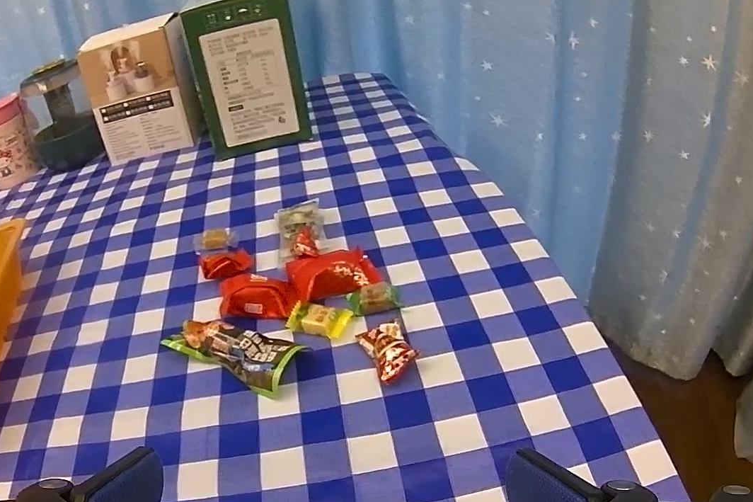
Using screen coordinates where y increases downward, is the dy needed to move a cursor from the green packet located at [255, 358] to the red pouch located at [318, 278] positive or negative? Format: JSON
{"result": "negative"}

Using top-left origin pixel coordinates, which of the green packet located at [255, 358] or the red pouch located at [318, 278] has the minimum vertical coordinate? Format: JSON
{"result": "the red pouch"}

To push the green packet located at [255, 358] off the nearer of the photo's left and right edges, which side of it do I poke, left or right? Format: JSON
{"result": "right"}

